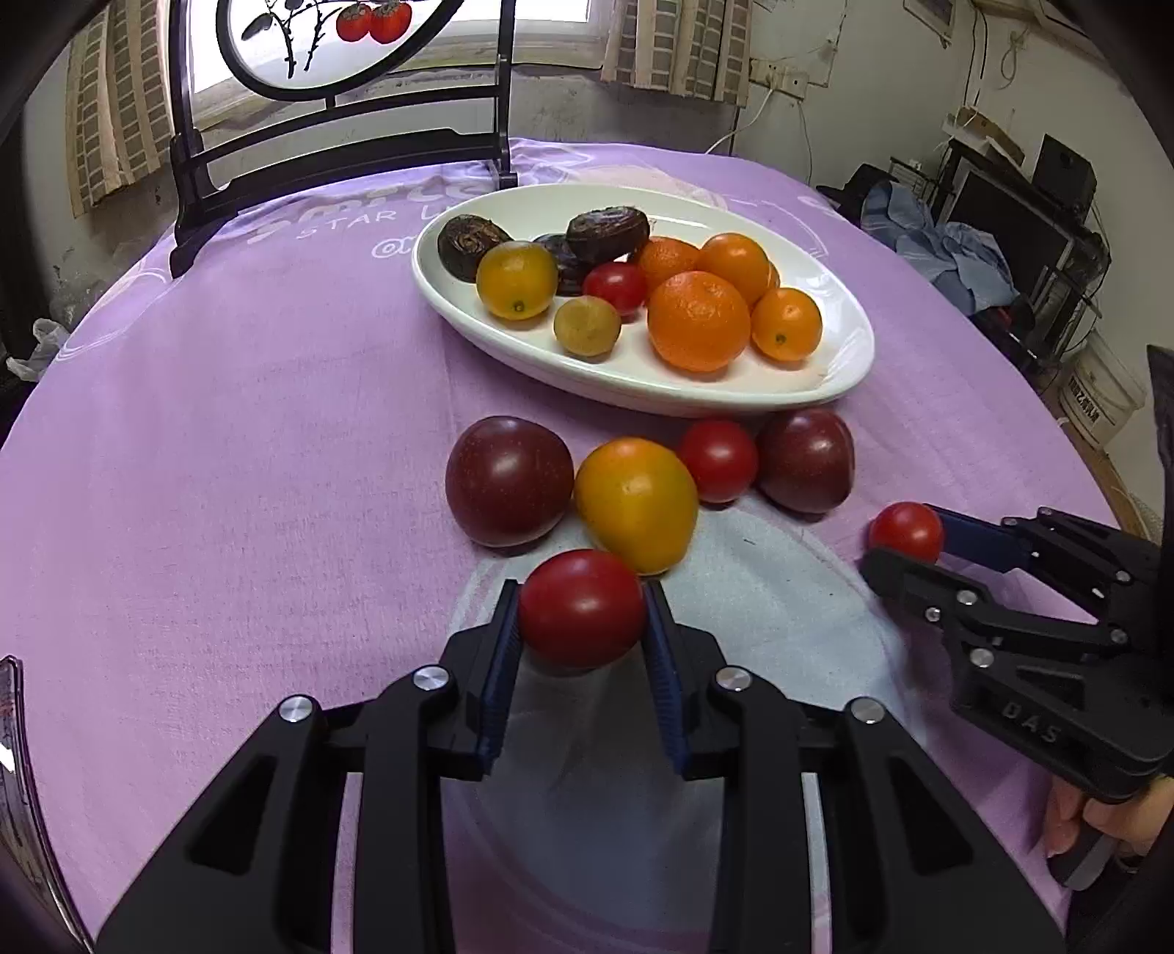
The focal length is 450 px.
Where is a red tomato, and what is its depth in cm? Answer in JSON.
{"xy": [717, 461], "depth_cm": 14.4}
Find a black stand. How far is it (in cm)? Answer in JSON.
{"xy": [338, 147], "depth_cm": 30.8}
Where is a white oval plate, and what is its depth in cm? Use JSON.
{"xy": [661, 390], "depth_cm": 14.0}
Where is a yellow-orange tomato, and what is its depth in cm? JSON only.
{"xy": [635, 503], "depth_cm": 12.2}
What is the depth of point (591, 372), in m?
0.14
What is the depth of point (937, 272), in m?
0.69
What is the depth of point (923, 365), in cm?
24.2
